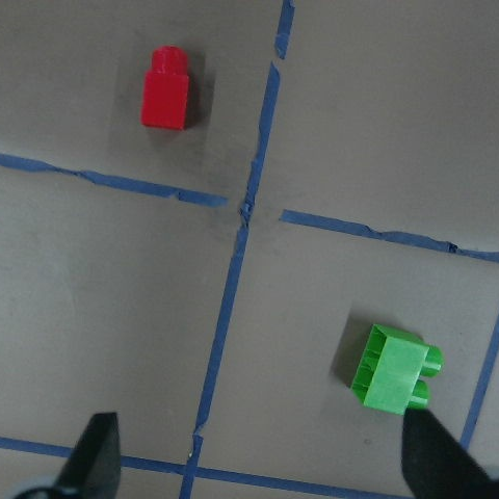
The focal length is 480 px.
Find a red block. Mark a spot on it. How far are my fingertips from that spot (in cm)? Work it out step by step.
Where the fingertips would meet: pixel (258, 423), depth ≈ 16.0 cm
Red block: pixel (165, 82), depth ≈ 34.4 cm
Ahead = object depth − fingertip depth = 34.4 − 16.0 = 18.4 cm
Right of the fingertips ≈ -5.2 cm
Down from the fingertips ≈ -17.6 cm
Distance = √(ahead² + right² + down²) = √(18.4² + (-5.2)² + (-17.6)²) = 26.0 cm
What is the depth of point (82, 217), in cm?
38.9
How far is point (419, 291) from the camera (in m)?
0.413
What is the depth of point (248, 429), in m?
0.427
